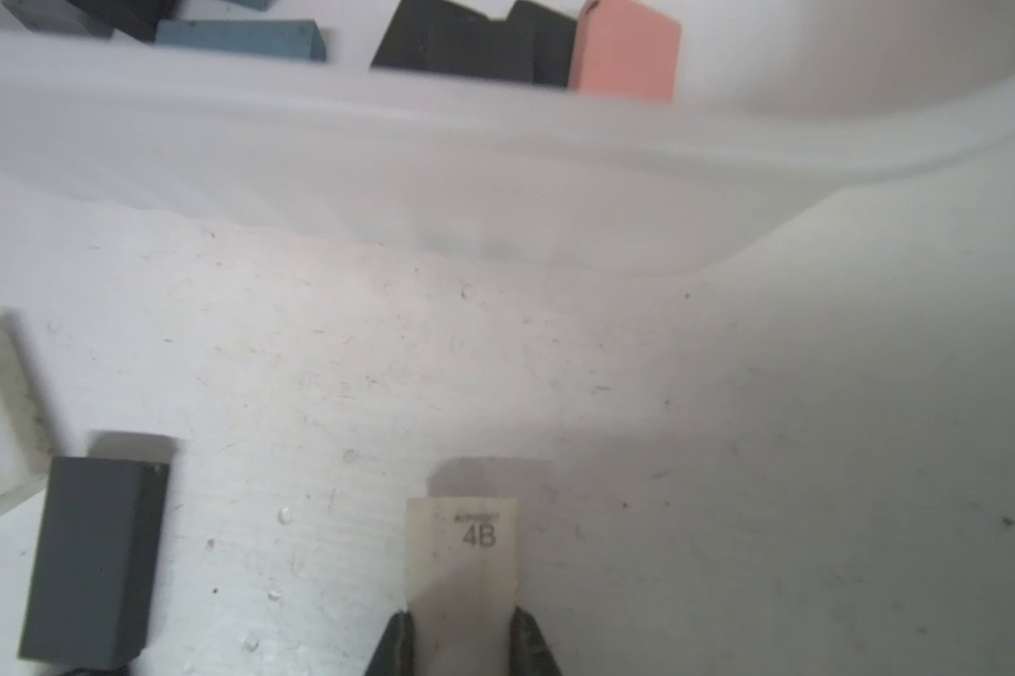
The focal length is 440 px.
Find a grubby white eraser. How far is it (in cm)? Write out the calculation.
Position in the image: (461, 532)
Edge pixels: (414, 621), (510, 622)
Size in pixels = sqrt((510 - 414)^2 + (622 - 621)^2) = 96 px
Physical size ≈ 2.0 cm
Depth = focal length * physical size / size in pixels = 440 * 2.0 / 96 = 9.2 cm
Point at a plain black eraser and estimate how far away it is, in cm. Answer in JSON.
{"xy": [92, 578], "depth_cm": 10.3}
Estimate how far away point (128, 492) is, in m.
0.11
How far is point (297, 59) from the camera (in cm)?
11.6
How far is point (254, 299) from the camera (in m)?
0.12
